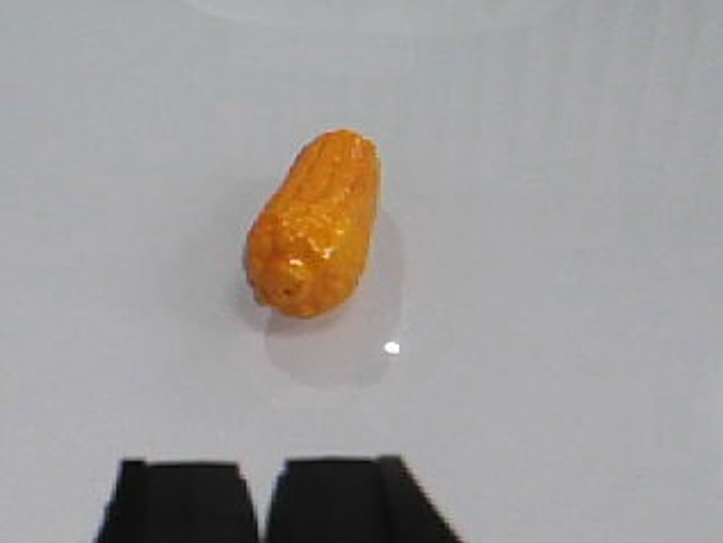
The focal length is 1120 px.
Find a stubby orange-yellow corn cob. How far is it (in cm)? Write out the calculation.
Location: (315, 222)
Edge pixels: (270, 199), (370, 249)
Span in pixels = √((370 − 270)² + (249 − 199)²) = 112 px
Real span ≈ 4.4 cm
Distance from the camera = focal length × real span / span in pixels = 1120 × 4.4 / 112 = 44.0 cm
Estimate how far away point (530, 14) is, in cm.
75.5
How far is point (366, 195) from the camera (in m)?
0.466
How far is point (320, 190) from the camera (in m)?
0.451
